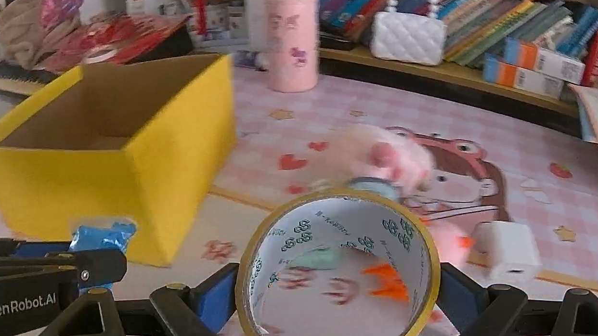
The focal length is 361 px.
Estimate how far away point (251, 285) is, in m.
0.12
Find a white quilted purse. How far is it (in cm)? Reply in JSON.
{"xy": [408, 34], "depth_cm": 57.6}
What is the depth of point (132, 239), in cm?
26.2
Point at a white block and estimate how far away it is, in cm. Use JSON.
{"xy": [511, 249], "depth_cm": 28.0}
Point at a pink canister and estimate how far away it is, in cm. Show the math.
Pixel: (293, 42)
Edges: (265, 42), (319, 41)
Size in pixels = √((319 - 265)² + (42 - 41)²) = 54 px
Actual size ≈ 8.6 cm
Depth = focal length × actual size / size in pixels = 361 × 8.6 / 54 = 57.5 cm
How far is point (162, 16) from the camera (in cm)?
76.4
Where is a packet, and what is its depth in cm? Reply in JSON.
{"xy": [102, 237], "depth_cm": 17.1}
